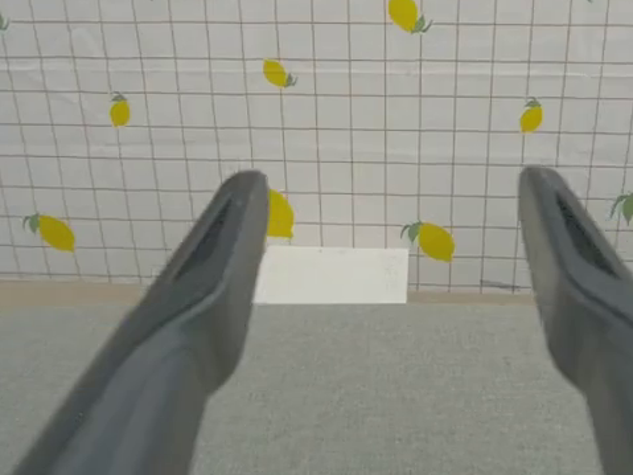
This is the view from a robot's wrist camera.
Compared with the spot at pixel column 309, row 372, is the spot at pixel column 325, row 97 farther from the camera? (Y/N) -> Y.
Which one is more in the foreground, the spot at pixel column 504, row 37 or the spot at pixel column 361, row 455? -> The spot at pixel column 361, row 455.
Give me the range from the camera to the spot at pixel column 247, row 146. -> ~93.4cm.
